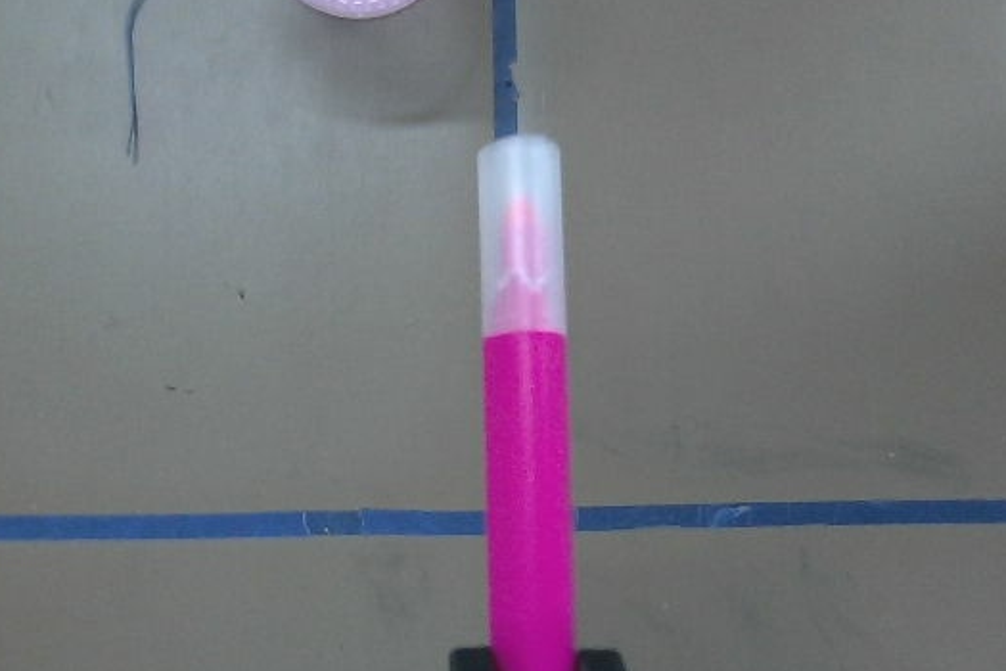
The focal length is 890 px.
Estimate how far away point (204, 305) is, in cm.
36.7
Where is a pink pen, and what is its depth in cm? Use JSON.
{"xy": [518, 167], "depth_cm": 16.3}
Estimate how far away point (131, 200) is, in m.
0.37
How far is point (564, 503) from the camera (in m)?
0.16
